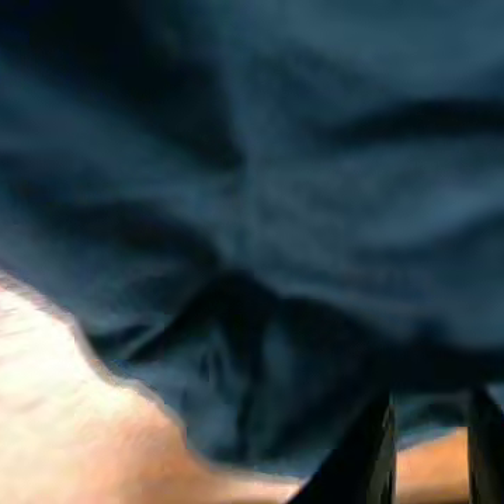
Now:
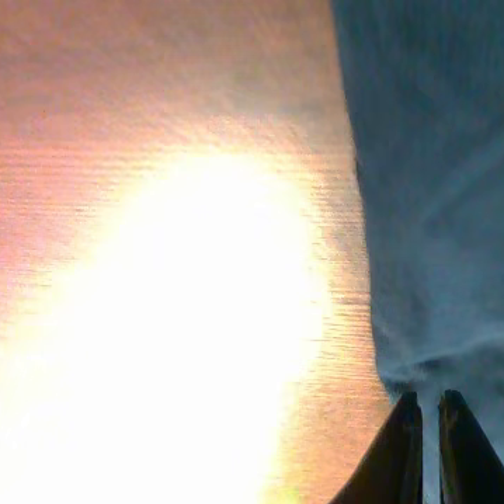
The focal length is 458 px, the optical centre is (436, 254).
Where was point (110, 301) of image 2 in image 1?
out of view
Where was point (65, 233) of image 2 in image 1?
out of view
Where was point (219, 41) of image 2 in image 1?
out of view
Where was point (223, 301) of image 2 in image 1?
out of view
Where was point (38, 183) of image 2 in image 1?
out of view
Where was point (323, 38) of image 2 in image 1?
out of view
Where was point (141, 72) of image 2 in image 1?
out of view
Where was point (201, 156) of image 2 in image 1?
out of view
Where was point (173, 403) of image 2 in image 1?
out of view
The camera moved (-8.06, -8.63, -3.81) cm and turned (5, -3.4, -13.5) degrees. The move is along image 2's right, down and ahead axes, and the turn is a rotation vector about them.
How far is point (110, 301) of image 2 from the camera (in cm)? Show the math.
Same point in image 1: out of view, so can't triangulate
Depth by eye ≈ 15.6 cm
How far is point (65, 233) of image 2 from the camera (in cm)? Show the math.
Same point in image 1: out of view, so can't triangulate
Depth by eye ≈ 14.1 cm
